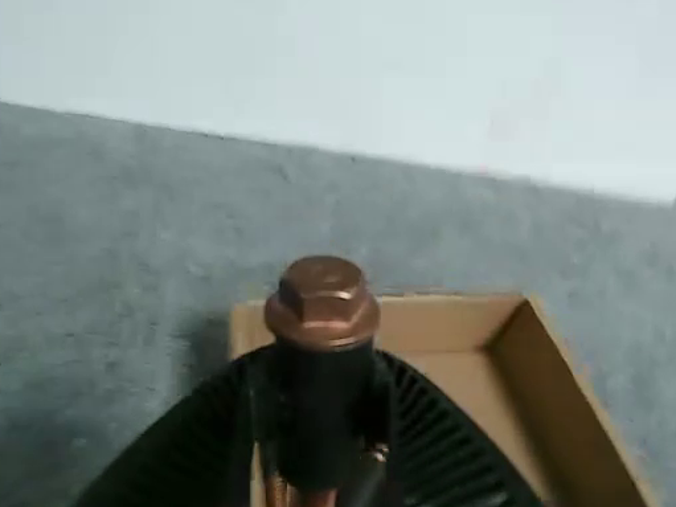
Work out which of the sleeve at (322, 420) and the point at (82, 74) is closer to the camera.
the sleeve at (322, 420)
Work out which of the point at (379, 340) and the point at (449, 278) is closer to the camera.
the point at (379, 340)
Work out which of the point at (303, 441) and the point at (595, 127) is closer to the camera.
the point at (303, 441)
Work out which of the point at (599, 305) and the point at (569, 200) is closer to the camera.
the point at (599, 305)
